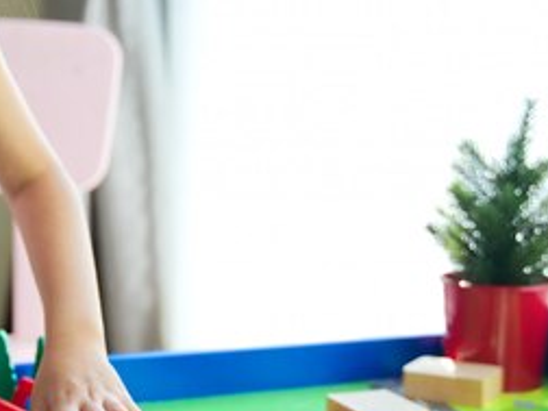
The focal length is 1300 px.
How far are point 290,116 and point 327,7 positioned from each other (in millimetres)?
161

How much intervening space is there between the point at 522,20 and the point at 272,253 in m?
0.56

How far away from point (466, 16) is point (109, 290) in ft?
2.95

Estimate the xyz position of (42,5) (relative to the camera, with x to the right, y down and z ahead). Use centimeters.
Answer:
(-39, -34, 217)

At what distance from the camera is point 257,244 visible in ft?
6.10

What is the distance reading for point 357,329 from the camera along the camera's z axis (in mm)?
1655

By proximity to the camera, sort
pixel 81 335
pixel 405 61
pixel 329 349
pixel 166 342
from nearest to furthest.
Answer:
pixel 81 335 < pixel 329 349 < pixel 405 61 < pixel 166 342

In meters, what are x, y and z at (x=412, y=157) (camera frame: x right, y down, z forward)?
(0.16, -0.06, 1.56)

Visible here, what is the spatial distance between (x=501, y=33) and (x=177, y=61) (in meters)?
0.73

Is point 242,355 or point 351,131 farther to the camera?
point 351,131

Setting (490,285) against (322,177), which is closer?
(490,285)

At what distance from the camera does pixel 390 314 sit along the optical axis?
5.22ft

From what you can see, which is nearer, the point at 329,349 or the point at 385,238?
the point at 329,349

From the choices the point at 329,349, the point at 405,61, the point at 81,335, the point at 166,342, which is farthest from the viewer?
the point at 166,342

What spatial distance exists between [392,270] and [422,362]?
0.58 m

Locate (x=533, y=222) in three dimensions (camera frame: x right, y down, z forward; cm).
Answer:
(20, 1, 106)

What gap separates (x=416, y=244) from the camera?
1.56 meters

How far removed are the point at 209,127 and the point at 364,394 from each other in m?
1.07

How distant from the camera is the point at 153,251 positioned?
6.97 ft

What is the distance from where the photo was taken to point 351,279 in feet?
5.49

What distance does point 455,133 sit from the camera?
4.86 ft

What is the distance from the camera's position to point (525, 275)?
1.06 meters

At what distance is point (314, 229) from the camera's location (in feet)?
5.69
